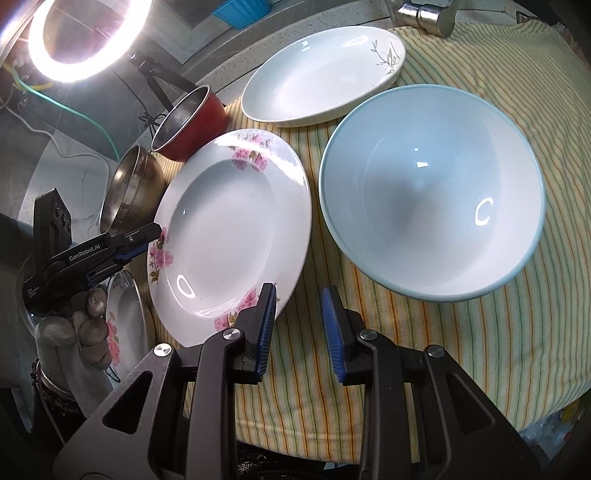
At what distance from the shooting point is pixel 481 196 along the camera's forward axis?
9.4cm

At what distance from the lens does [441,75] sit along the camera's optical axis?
143 millimetres

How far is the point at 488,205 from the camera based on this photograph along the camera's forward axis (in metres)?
0.089

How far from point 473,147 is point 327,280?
124mm

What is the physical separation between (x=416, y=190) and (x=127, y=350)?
1.345 feet

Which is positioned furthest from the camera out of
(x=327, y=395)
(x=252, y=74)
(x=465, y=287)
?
(x=252, y=74)

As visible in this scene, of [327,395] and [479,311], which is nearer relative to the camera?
[479,311]

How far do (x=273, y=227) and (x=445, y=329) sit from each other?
0.134m

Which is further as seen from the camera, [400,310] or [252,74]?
[252,74]

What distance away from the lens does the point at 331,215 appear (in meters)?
0.098

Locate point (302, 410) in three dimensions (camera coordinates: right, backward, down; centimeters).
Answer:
(0.4, -12.7, 12.7)

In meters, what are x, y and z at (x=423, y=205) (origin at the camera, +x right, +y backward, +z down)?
(0.078, -0.125, -0.018)

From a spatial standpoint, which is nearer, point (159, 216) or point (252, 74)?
point (159, 216)

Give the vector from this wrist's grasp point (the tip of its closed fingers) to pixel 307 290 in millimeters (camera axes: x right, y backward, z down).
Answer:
(6, -23, 2)

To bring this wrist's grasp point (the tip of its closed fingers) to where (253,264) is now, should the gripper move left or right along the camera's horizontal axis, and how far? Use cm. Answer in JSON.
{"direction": "left", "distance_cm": 3.3}

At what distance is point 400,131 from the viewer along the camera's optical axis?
0.111m

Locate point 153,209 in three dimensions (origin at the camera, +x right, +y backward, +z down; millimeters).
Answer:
(-192, -261, -32)

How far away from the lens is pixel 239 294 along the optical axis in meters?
0.164

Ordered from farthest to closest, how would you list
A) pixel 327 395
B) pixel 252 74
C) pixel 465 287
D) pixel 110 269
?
pixel 252 74, pixel 110 269, pixel 327 395, pixel 465 287

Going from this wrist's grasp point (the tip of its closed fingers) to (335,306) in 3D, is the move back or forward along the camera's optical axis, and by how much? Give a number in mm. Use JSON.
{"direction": "back", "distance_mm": 35}

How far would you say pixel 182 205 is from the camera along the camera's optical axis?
223mm

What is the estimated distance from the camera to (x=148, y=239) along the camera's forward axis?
205mm

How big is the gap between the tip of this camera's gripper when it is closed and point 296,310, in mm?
28

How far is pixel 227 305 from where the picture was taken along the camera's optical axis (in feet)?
0.538

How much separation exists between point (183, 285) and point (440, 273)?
0.683 feet

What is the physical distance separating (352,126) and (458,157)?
0.065 metres

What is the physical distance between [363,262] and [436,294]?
3.1cm
